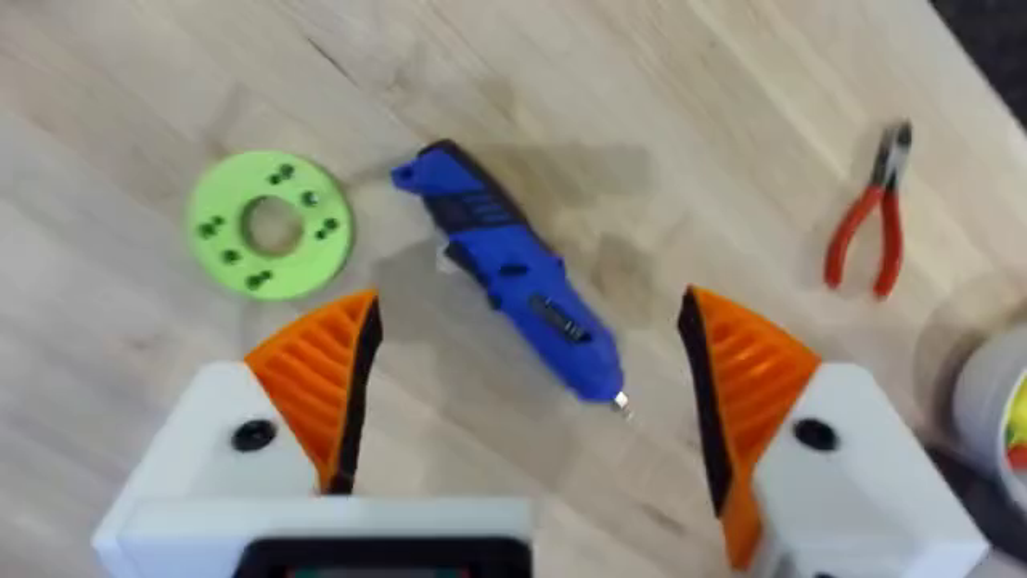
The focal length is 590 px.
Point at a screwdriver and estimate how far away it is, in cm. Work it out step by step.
Location: (512, 289)
Endpoints: (416, 155), (623, 397)
Size in the image = √((623 − 416)² + (397 − 155)²) = 318 px
Physical size ≈ 20.6 cm
Depth = focal length × physical size / size in the image = 590 × 20.6 / 318 = 38.2 cm
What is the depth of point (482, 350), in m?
0.41
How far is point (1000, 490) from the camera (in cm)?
44.3
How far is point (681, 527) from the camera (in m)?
0.47
